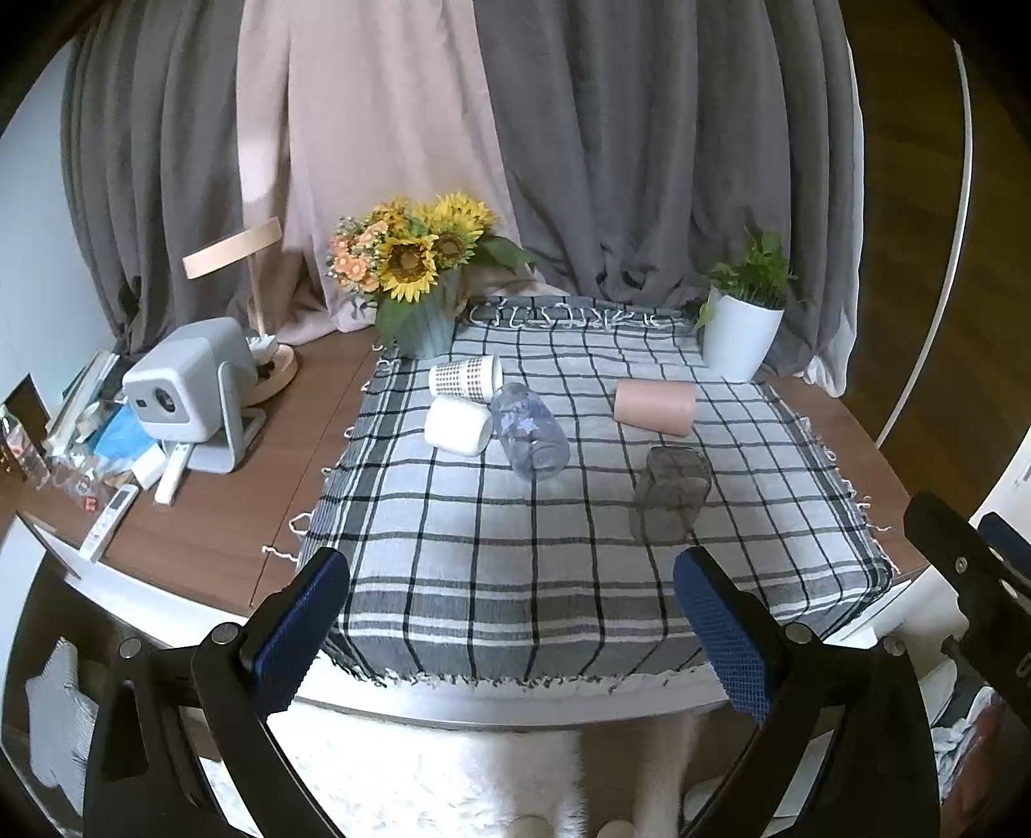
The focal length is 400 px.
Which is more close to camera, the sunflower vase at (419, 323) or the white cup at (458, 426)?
white cup

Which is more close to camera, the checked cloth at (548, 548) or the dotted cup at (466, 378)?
checked cloth

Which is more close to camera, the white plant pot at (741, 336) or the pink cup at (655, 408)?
pink cup

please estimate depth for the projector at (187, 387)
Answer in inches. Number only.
14.1

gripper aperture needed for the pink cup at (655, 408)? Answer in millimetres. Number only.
69

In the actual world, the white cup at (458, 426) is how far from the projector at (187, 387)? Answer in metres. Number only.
0.347

